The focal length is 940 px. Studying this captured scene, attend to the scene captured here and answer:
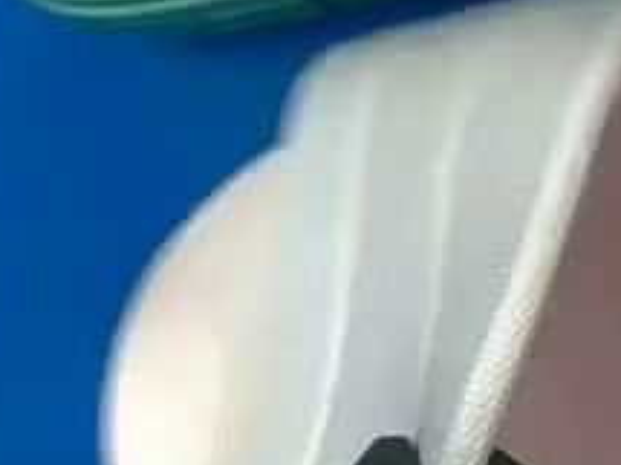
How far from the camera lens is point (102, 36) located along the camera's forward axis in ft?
0.80

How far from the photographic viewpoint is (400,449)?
0.325 ft

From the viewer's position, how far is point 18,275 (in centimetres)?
25.9

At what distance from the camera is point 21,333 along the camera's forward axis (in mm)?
258

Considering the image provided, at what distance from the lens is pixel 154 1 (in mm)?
189

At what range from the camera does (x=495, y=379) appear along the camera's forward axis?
0.09 meters

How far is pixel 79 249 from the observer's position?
24.9 cm

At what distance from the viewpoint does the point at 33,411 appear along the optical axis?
256 millimetres

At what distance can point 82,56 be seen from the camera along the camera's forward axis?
24.7 centimetres
